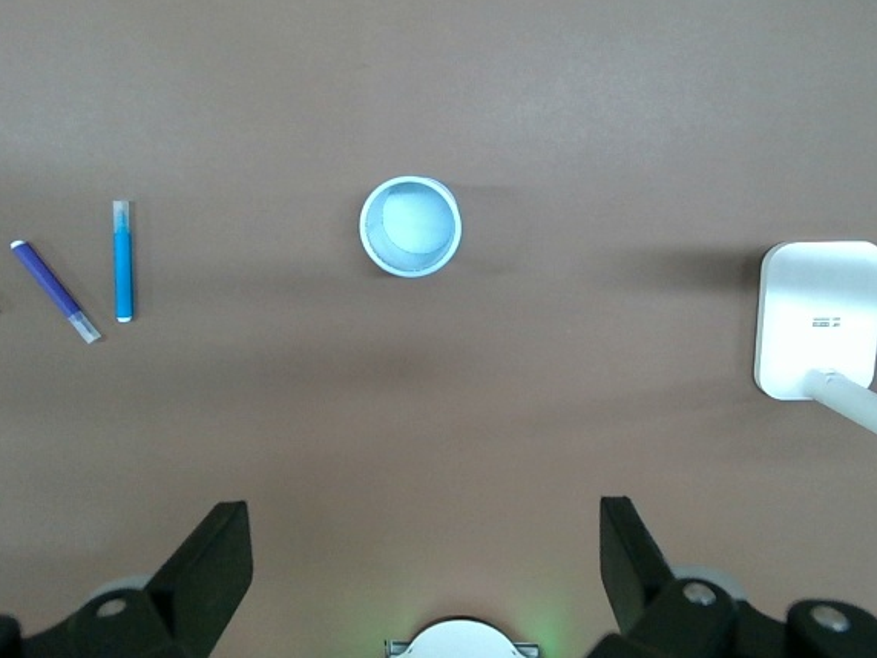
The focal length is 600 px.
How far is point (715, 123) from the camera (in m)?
0.59
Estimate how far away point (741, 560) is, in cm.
68.5
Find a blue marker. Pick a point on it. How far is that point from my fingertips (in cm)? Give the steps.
Where the fingertips would meet: at (425, 508), depth ≈ 16.4 cm
Blue marker: at (26, 255), depth ≈ 63.5 cm
Ahead = object depth - fingertip depth = 63.5 - 16.4 = 47.1 cm
Right of the fingertips ≈ -46.3 cm
Down from the fingertips ≈ -10.0 cm
Total distance = √(ahead² + right² + down²) = √(47.1² + (-46.3)² + (-10.0)²) = 66.8 cm
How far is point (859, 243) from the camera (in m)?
0.60
